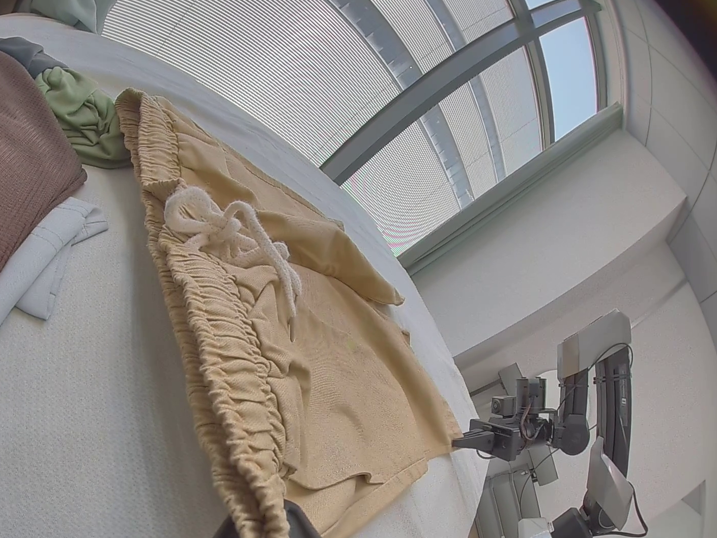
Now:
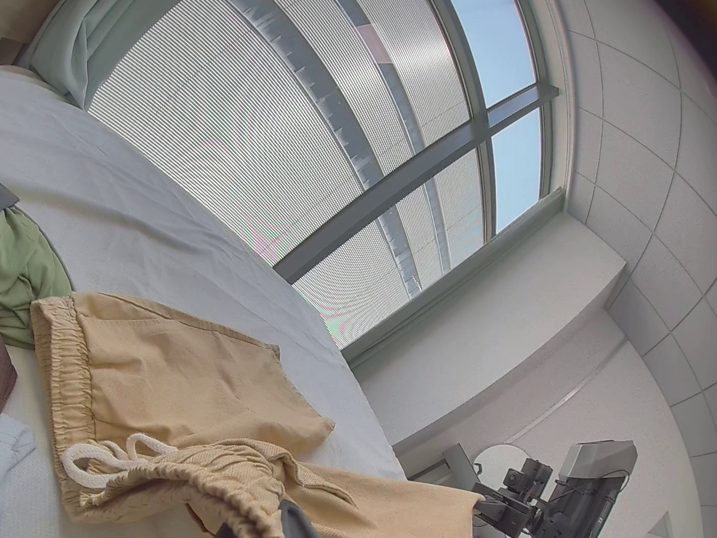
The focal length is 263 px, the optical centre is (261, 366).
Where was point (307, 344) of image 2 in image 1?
[361, 238]
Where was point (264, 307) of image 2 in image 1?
[316, 194]
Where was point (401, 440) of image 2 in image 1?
[456, 355]
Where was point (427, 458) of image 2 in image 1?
[481, 377]
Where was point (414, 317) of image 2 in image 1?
[468, 227]
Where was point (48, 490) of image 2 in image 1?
[122, 267]
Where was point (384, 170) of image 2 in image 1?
[424, 70]
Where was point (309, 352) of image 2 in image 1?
[365, 245]
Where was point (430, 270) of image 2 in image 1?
[484, 182]
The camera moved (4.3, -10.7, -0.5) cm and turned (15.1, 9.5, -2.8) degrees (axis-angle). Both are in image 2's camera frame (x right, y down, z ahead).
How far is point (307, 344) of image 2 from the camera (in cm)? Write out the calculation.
Same point in image 1: (361, 238)
Lens distortion: too large to triangulate
Depth: about 90.9 cm
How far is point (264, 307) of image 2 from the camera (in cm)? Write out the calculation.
Same point in image 1: (316, 194)
Lens distortion: too large to triangulate
Depth: about 76.1 cm
